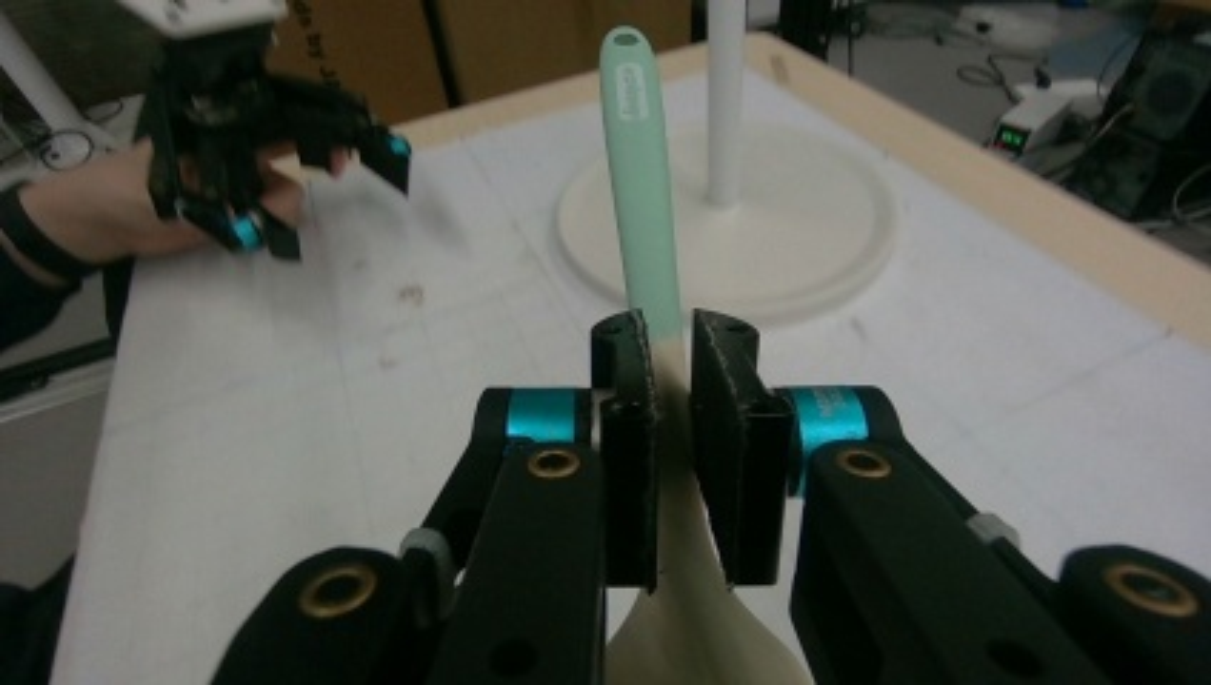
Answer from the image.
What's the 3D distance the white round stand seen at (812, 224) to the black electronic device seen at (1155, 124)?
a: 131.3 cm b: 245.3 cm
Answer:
a
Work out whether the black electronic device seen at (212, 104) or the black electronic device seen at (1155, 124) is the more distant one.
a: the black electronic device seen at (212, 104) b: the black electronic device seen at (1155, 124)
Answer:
b
